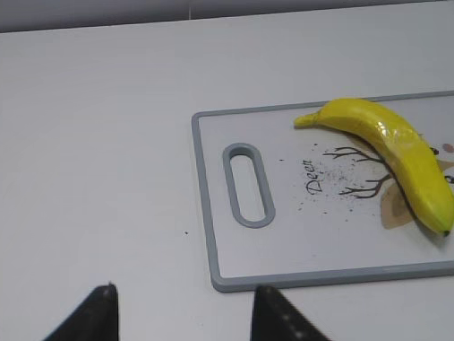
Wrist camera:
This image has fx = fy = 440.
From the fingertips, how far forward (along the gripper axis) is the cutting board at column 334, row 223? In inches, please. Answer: 10.6 in
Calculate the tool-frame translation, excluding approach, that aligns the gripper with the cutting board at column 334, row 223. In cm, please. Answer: right: 14.0 cm, down: 8.7 cm
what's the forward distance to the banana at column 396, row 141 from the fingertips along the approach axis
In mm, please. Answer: 320 mm
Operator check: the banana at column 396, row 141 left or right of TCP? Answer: right
